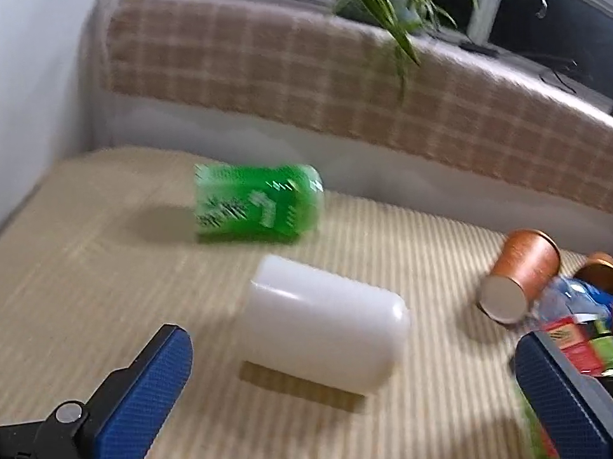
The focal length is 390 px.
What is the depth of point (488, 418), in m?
0.253
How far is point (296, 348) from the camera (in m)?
0.217
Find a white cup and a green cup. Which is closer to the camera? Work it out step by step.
White cup: at (324, 330), depth ≈ 21.6 cm
Green cup: at (255, 204), depth ≈ 33.6 cm
Depths: 21.6 < 33.6
Answer: white cup
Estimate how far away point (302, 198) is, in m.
0.350
